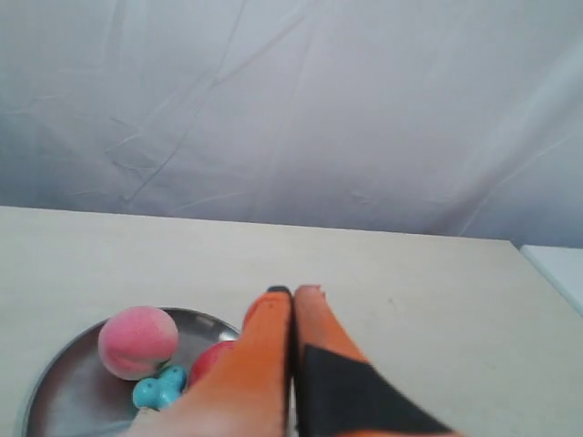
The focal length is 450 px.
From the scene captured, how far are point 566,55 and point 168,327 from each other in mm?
879

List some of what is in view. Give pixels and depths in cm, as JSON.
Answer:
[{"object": "plate", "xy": [64, 383], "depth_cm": 46.3}]

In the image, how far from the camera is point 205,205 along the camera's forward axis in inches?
35.48

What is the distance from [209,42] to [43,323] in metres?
0.463

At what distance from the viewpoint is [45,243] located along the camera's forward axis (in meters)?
0.610

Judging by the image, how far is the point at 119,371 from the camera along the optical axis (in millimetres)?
461

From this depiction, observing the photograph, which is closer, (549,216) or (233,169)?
(233,169)

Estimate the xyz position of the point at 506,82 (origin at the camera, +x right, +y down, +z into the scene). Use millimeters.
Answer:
(425, -228, 891)

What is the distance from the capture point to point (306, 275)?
73.3 cm

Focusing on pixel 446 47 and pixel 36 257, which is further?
pixel 446 47

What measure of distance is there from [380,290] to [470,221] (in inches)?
19.37

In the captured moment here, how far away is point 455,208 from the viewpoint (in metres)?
1.094

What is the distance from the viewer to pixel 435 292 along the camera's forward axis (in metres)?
0.808

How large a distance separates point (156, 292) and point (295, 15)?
47.4cm

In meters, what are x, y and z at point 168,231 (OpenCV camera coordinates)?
(-0.192, 0.053, 0.710)

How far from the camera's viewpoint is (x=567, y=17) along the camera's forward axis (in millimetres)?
830

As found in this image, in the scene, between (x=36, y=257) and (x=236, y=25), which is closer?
(x=36, y=257)

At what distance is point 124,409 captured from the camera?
1.532ft
